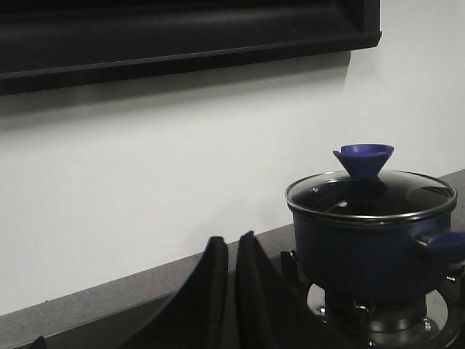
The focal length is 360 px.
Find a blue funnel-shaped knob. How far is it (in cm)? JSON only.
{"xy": [363, 158], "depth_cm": 35.7}
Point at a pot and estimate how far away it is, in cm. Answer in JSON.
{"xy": [373, 243], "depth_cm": 31.3}
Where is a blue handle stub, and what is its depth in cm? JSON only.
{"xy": [445, 243], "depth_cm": 27.6}
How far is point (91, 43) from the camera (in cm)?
48.1
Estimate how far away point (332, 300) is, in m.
0.386
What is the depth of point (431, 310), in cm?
38.7
